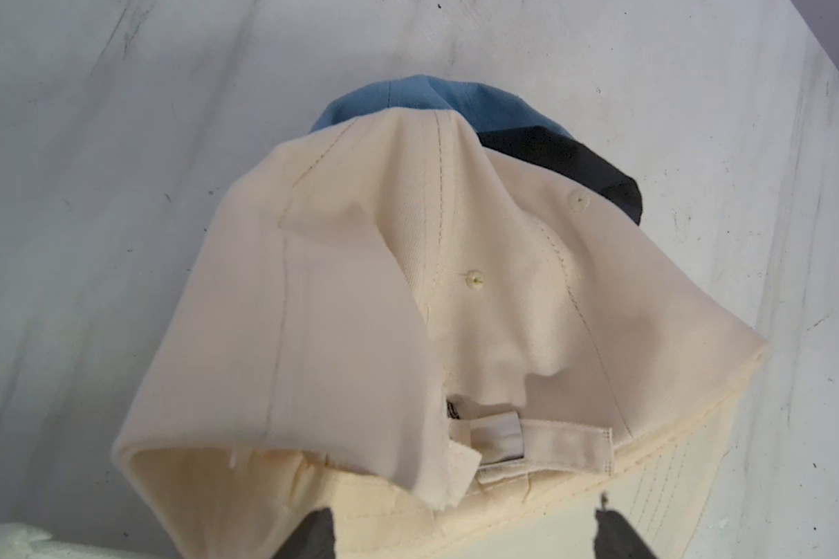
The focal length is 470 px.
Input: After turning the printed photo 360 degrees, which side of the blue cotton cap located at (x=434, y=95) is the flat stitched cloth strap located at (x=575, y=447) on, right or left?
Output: right
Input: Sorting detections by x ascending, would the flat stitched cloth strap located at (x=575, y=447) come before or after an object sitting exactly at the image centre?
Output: after
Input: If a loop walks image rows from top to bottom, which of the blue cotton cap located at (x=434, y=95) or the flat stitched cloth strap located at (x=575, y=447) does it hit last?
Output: the flat stitched cloth strap
